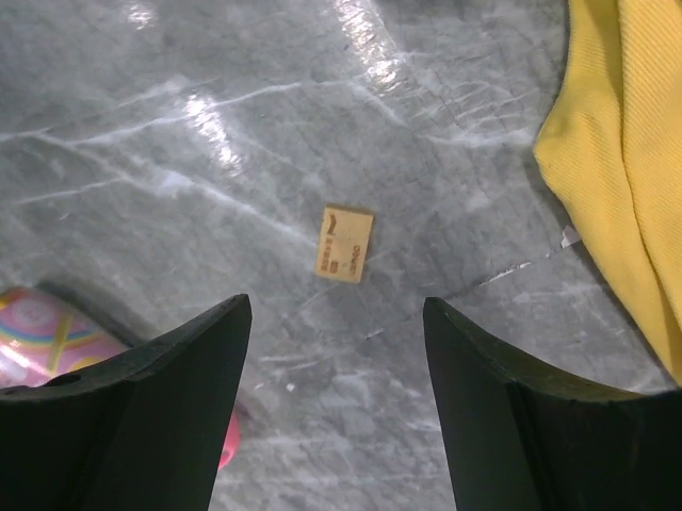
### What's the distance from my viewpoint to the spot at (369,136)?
0.185 metres.

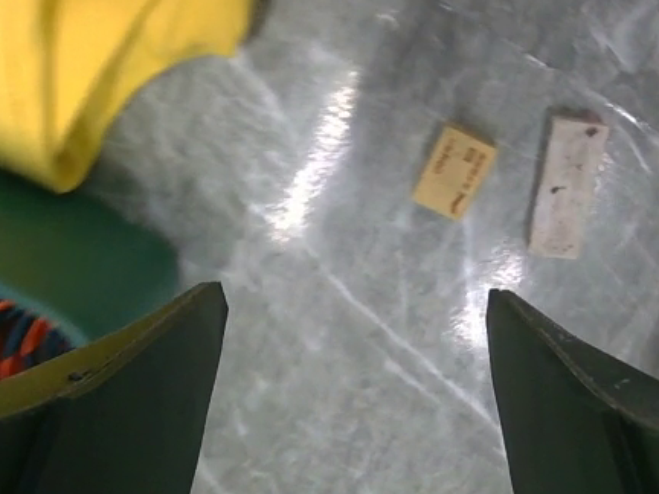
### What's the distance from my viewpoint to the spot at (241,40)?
0.233 metres.

